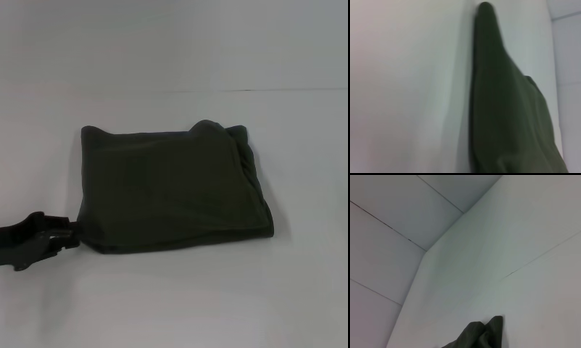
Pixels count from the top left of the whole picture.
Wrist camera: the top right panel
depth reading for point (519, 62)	463 mm
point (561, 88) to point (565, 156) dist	282 mm
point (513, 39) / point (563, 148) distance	565 mm
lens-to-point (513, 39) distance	447 mm
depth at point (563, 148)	824 mm
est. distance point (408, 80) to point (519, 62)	342 mm
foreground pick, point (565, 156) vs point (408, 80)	point (408, 80)
